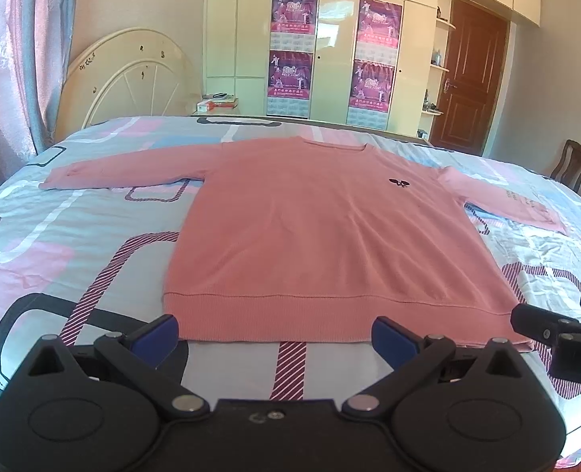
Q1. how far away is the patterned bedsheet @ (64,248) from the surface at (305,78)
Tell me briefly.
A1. roughly 2.677 m

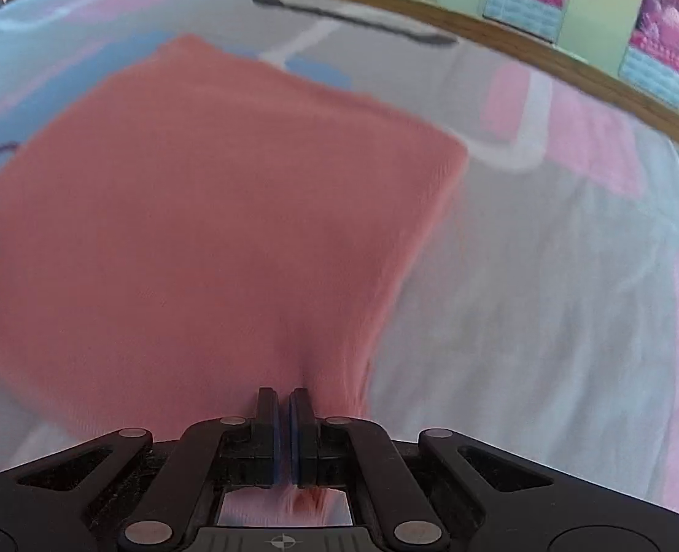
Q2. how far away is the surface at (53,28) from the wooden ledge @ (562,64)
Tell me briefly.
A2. roughly 1.710 m

